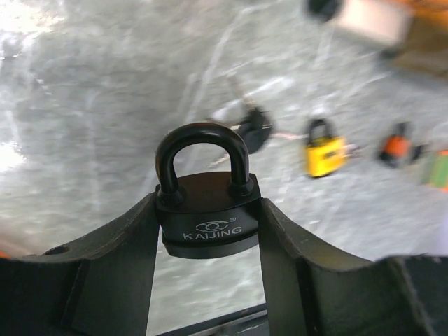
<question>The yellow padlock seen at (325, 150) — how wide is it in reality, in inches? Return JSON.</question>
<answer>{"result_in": 1.9}</answer>
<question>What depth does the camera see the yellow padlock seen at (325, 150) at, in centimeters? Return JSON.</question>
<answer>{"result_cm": 31.8}</answer>
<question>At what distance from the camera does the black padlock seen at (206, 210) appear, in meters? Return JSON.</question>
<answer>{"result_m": 0.128}</answer>
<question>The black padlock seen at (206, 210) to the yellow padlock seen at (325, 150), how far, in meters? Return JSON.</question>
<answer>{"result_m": 0.233}</answer>
